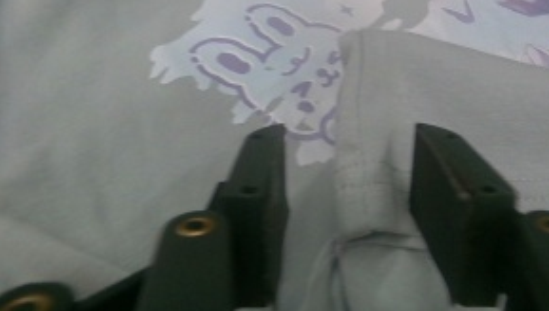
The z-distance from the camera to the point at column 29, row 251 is 94 mm.
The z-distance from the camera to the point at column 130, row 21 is 167 mm.
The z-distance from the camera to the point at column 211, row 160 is 132 mm.
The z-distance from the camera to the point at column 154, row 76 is 151 mm.
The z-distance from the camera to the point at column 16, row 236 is 97 mm.
